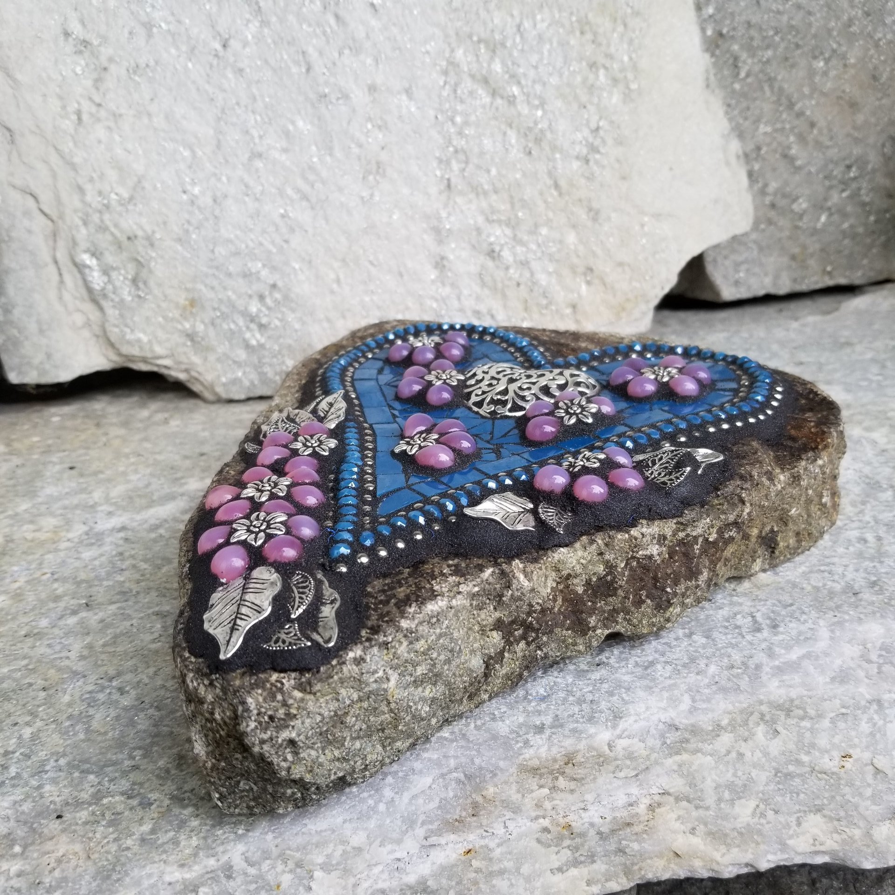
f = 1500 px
<question>What depth does the camera see the silver metal leaf charm seen at column 240, row 607 at?</question>
<answer>0.373 meters.</answer>
<question>What's the distance to the textured gray rock seen at column 491, row 611 from the camera position?</question>
<answer>It's about 0.394 meters away.</answer>
<question>The silver flower charm seen at column 258, row 527 nearer to the lens than point column 809, row 550? Return a boolean.</question>
<answer>True</answer>
<question>Which has the larger depth value, point column 276, row 743 or point column 54, row 643?</question>
<answer>Point column 54, row 643, it's more distant.</answer>
